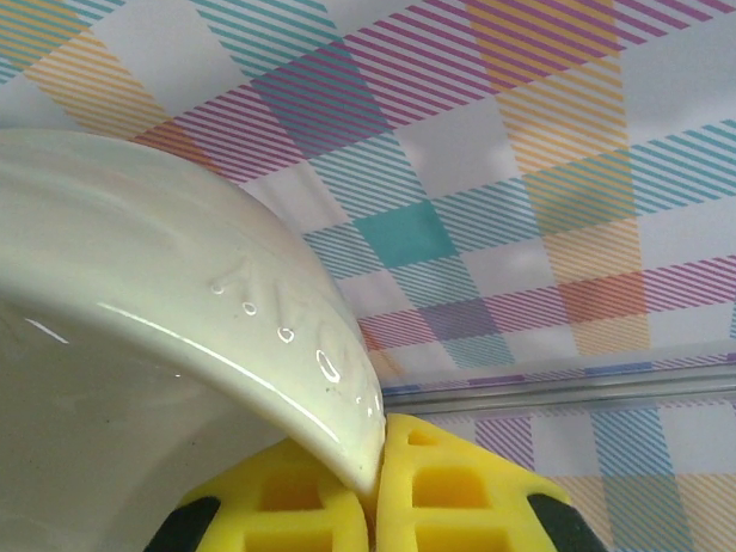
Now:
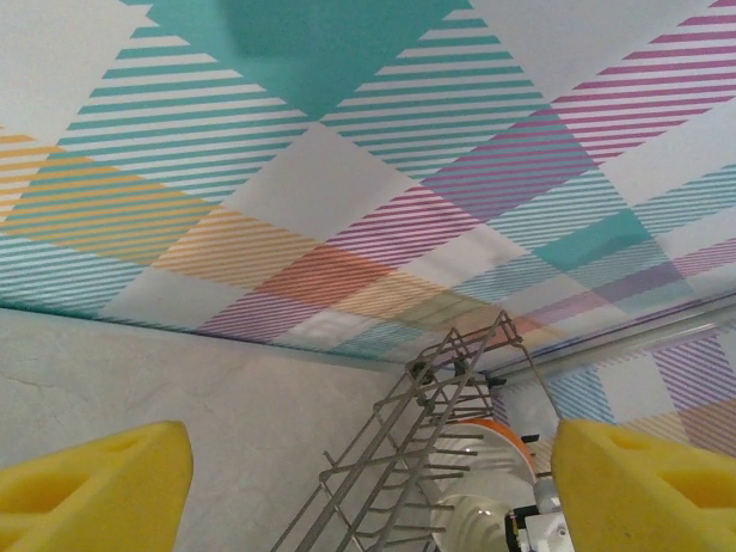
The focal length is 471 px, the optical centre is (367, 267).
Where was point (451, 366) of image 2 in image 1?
hidden
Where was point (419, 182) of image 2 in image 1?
[248, 81]
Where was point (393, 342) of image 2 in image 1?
hidden
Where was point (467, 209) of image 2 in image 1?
[290, 135]
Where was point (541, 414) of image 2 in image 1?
hidden
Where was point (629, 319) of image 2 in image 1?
[462, 379]
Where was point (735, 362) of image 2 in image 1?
[537, 445]
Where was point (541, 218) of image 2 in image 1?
[355, 177]
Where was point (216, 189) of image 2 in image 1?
[87, 9]
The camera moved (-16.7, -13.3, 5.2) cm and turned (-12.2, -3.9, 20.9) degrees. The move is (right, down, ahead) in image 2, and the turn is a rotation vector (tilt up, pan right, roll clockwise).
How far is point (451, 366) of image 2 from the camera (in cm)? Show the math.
In image 1: hidden, so can't triangulate
Depth: about 65.8 cm
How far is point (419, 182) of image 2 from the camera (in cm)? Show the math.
In image 1: (248, 81)
Lens distortion: small
Without the rotation = (248, 81) rotated by (12.2, 3.9, -20.9) degrees = (189, 17)
Disparity in x = 189 - 419 = -230 px
Pixels from centre = 189 - 367 = -178 px
Depth = (focal length * move right - pixels from centre * move ahead) / disparity = (471 * (-16.7) - (-178) * 5.2) / (-230) = (-7865.7 - (-925.6)) / (-230) = -6940.1 / (-230) = 30.2 cm
